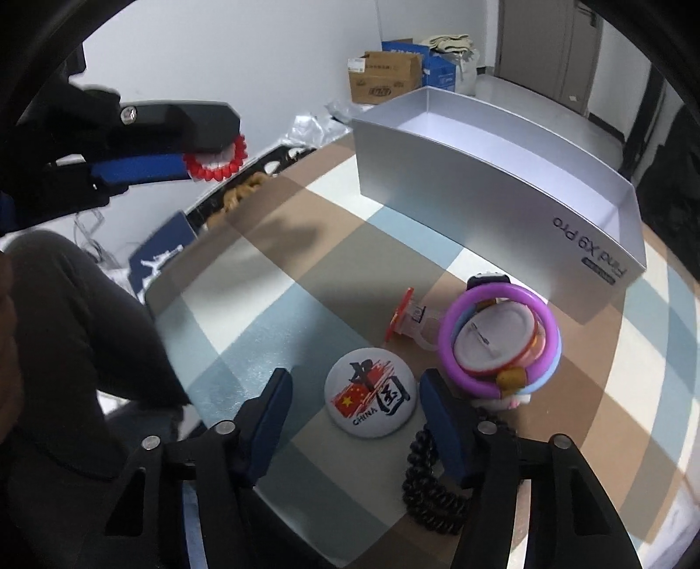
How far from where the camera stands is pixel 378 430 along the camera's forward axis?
0.110 m

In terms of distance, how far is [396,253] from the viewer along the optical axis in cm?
15.8

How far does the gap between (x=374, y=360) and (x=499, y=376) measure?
57 mm

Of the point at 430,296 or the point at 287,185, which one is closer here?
the point at 430,296

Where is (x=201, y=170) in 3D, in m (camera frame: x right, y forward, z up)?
(-0.051, 0.069, 0.044)

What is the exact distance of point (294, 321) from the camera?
0.143 m

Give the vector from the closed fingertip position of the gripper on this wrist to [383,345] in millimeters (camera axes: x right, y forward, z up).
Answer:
(12, 3, 16)

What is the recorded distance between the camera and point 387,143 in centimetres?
13.2

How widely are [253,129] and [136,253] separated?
1.924 feet

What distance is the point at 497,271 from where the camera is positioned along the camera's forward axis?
146 millimetres

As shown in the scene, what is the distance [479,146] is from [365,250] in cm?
13.5

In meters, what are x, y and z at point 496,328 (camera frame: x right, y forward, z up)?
(0.058, 0.102, -0.010)

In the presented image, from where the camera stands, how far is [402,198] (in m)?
0.161

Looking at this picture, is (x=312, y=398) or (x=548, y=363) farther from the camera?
(x=312, y=398)

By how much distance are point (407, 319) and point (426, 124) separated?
0.578 ft

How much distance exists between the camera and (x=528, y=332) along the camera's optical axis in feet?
0.294

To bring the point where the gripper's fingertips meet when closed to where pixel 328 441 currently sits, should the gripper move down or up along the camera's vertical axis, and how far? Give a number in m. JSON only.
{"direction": "down", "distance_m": 0.026}

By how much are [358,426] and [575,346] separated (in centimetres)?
12.9

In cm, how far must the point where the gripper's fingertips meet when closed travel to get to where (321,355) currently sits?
2.2

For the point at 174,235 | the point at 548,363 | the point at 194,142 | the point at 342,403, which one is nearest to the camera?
the point at 194,142

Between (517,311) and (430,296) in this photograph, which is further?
(430,296)

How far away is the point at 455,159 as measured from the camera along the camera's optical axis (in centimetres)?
11.2

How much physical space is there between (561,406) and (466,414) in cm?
7.5

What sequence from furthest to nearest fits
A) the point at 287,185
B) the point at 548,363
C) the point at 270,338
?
the point at 287,185
the point at 270,338
the point at 548,363

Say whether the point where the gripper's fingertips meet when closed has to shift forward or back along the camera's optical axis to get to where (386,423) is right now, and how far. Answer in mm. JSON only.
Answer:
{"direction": "back", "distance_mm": 18}

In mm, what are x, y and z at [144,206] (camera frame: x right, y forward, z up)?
(-673, 615, 310)

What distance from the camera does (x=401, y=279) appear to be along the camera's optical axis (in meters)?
0.149
